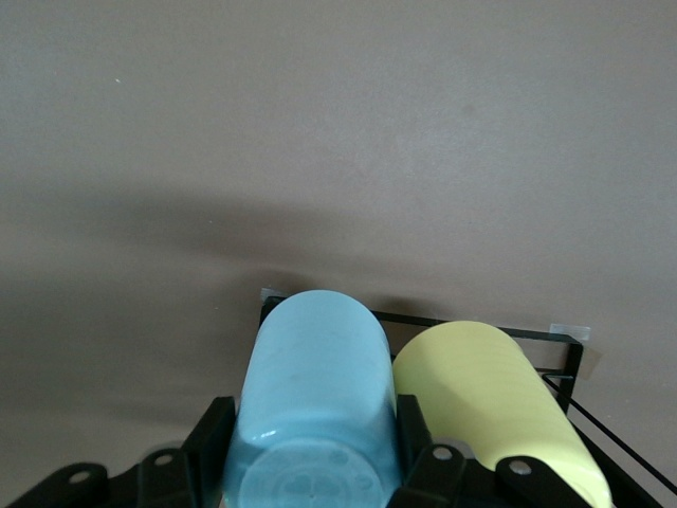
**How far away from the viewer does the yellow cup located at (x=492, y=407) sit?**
15.0 cm

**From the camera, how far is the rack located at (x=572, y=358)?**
30.0 cm

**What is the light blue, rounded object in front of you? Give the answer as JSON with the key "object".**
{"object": "cup"}

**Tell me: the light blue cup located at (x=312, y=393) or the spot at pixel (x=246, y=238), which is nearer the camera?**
the light blue cup located at (x=312, y=393)

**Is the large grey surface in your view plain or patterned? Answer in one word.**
Plain

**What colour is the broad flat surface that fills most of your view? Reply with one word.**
Grey

